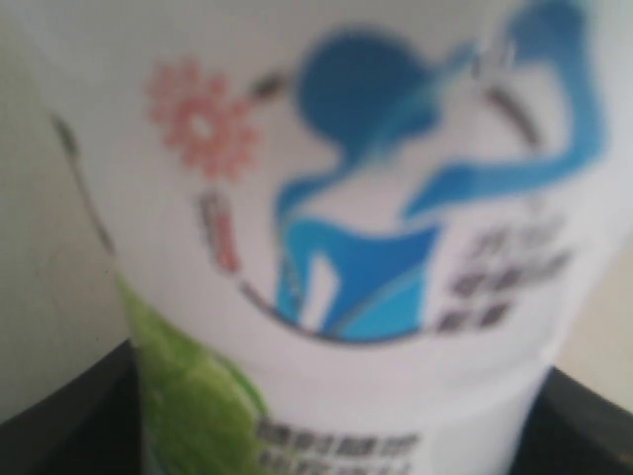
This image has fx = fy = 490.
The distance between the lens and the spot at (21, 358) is 127 mm.
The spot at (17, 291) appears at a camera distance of 139 mm.
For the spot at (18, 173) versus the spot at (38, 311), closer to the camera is the spot at (38, 311).
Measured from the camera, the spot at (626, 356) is 211 mm away.
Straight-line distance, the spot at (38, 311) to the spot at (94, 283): 17 mm.
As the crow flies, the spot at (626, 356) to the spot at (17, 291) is 233 mm.
